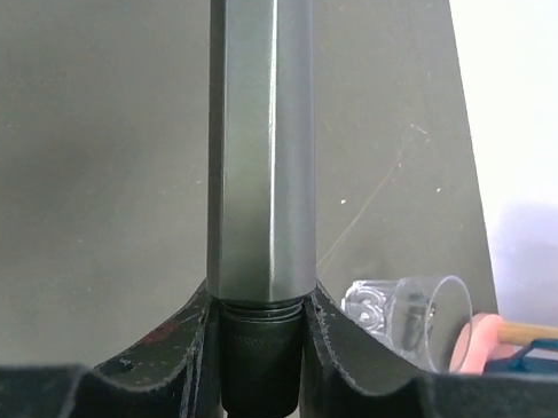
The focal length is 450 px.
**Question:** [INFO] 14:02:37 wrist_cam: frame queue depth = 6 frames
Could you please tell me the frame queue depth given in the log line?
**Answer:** 6 frames

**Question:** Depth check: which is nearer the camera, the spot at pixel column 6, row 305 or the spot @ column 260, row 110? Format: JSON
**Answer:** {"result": "spot @ column 260, row 110"}

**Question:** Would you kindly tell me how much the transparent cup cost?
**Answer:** I'm sorry, but the photo can't show what the cup cost, so I can't tell.

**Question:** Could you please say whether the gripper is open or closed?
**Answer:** The gripper appears to be closed around a dark object between its fingers.

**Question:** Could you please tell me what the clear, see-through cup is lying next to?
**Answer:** The clear cup is lying next to a pinkish-orange object on the right side of the photo.

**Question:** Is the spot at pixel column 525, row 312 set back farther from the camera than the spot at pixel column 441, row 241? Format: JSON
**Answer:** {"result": true}

